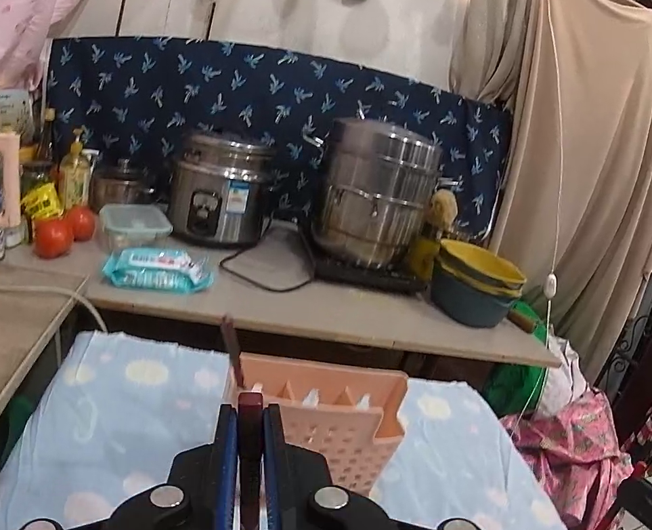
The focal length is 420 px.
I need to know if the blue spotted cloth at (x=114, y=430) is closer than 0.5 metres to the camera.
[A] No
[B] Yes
[B] Yes
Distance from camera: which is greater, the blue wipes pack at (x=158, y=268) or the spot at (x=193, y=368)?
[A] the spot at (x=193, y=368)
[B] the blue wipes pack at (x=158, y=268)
[B] the blue wipes pack at (x=158, y=268)
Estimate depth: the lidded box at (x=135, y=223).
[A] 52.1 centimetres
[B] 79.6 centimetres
[B] 79.6 centimetres
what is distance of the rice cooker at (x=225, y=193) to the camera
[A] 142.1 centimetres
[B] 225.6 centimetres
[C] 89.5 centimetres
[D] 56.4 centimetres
[C] 89.5 centimetres
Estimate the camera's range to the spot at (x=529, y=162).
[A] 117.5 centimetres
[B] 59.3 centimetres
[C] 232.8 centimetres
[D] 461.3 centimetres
[A] 117.5 centimetres
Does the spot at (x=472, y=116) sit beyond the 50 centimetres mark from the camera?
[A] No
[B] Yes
[B] Yes
